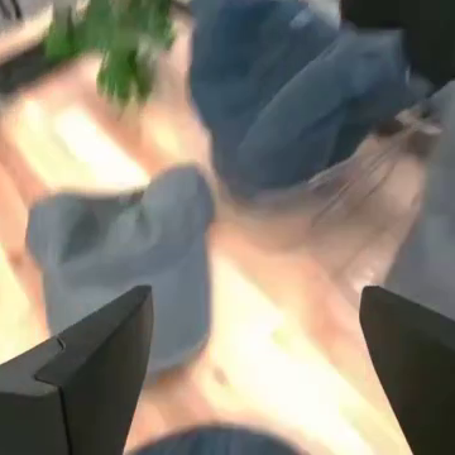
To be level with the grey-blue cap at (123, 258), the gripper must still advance 22 cm.
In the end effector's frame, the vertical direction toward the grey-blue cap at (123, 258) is down.
